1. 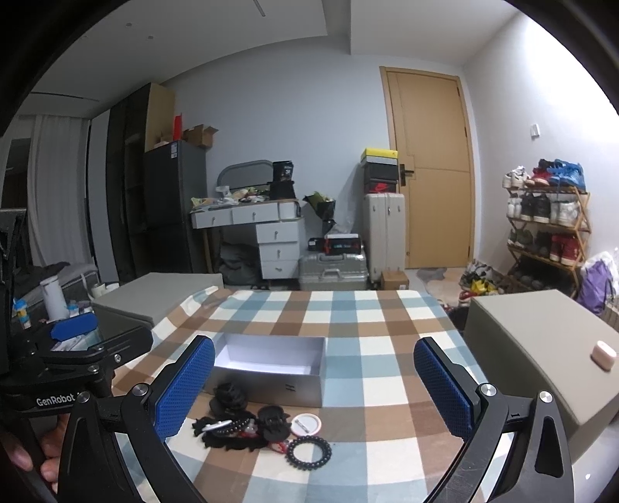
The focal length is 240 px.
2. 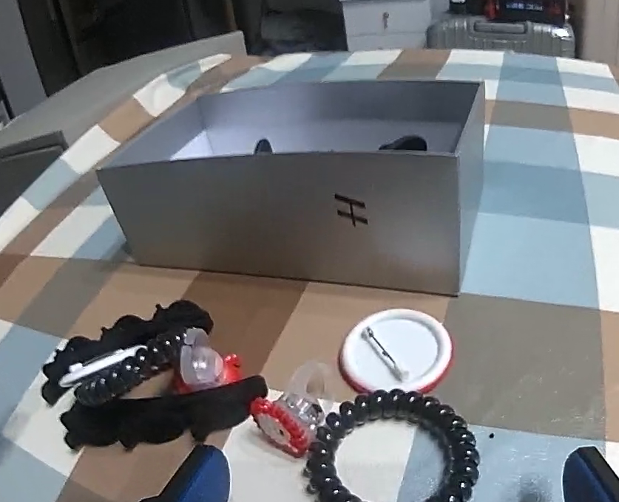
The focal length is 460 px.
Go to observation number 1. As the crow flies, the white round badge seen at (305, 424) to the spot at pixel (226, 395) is 11 cm.
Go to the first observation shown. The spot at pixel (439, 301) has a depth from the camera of 152 cm.
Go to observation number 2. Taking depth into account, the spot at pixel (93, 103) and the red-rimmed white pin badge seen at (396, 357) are 52 cm apart.
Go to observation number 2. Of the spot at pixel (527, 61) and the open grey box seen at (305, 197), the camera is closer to the open grey box seen at (305, 197).
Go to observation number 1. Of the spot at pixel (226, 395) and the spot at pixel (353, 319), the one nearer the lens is the spot at pixel (226, 395).
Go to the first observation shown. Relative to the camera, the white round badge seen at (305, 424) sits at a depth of 26 cm.
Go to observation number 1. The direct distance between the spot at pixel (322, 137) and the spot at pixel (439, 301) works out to 175 cm.
